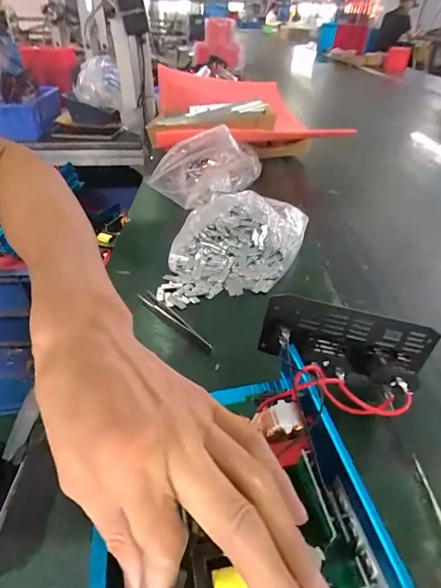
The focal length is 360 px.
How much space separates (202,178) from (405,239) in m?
0.975

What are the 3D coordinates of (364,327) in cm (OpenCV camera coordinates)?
(11.7, 2.7, 28.8)

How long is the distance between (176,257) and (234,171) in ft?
0.779

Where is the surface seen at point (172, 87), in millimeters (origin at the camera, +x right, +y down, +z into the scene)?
(-123, -525, 906)

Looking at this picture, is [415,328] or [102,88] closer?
[415,328]

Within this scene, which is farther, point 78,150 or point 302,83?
point 302,83

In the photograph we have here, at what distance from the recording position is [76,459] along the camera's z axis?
0.533 feet

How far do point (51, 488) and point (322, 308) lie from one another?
235 millimetres

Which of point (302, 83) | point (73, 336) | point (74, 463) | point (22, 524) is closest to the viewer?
point (74, 463)

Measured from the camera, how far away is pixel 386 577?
17.4 centimetres

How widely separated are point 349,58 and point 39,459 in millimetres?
2303

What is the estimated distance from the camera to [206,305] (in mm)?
402

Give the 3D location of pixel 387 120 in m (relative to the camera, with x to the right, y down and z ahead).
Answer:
(0.466, -0.482, 0.993)

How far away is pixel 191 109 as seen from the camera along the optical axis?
84.6cm

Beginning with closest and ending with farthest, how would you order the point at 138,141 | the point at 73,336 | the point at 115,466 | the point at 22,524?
the point at 115,466
the point at 73,336
the point at 22,524
the point at 138,141

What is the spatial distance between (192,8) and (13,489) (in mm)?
2772

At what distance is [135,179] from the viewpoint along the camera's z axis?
0.944m

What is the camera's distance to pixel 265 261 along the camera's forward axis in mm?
461

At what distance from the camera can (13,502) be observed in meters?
0.238

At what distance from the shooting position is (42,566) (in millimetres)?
211

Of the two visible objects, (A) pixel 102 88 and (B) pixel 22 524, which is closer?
(B) pixel 22 524

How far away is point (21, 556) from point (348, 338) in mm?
267

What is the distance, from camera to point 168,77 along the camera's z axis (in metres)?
0.895
